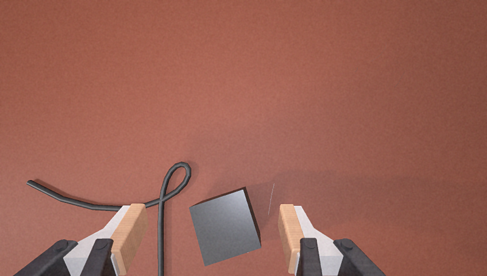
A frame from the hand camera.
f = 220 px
### left/right distance from the fingertips to pixel x=180, y=96
Roughly is fine.
1 inch left

### Please estimate the fingertips' distance from pixel x=213, y=161. Roughly is fine.
about 2 inches

### Is pixel x=462, y=183 on the gripper's right or left side?
right

